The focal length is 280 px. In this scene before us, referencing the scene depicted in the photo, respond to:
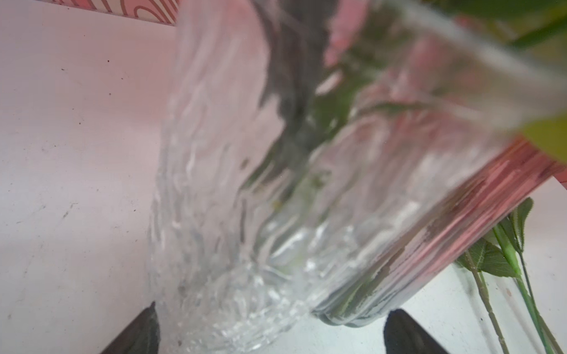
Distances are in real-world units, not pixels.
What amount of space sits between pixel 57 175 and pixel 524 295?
0.446m

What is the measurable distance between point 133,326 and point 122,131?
0.204 meters

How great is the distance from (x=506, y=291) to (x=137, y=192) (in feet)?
1.211

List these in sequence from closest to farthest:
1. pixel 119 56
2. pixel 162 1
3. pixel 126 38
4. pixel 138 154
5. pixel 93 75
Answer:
pixel 138 154
pixel 93 75
pixel 119 56
pixel 126 38
pixel 162 1

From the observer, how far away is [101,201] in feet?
0.658

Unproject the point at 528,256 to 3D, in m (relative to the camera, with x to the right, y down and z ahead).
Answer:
(0.292, 0.088, 0.353)

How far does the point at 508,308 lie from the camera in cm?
29.2

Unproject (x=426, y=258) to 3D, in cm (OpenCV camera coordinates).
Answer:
(7.4, 3.9, 15.1)

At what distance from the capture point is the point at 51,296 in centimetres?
16.0

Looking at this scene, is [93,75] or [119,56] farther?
[119,56]

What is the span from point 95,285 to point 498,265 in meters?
0.354

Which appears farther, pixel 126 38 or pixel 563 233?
pixel 563 233

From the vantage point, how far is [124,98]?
262 millimetres

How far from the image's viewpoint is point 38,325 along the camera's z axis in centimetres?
15.1

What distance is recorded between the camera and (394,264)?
0.157 metres

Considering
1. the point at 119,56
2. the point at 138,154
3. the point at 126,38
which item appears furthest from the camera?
the point at 126,38

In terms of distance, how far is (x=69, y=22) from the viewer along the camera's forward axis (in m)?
0.294

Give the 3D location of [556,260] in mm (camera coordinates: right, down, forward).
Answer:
(338, 97, 368)

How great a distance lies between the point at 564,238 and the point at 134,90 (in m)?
0.575

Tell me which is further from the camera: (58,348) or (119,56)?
(119,56)

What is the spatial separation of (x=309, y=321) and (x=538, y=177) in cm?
15.9

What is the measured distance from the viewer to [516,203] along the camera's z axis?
0.131 metres

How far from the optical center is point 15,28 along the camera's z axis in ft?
0.857
